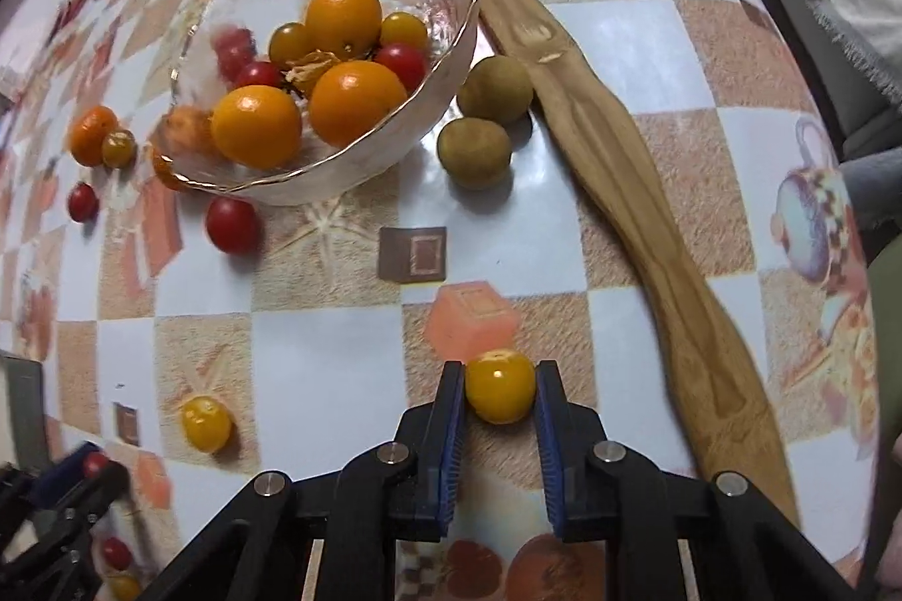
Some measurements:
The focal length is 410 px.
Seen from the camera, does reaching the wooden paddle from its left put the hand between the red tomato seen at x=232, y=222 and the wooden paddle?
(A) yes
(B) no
(A) yes
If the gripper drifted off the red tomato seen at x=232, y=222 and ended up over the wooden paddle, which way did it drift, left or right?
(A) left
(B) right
(B) right
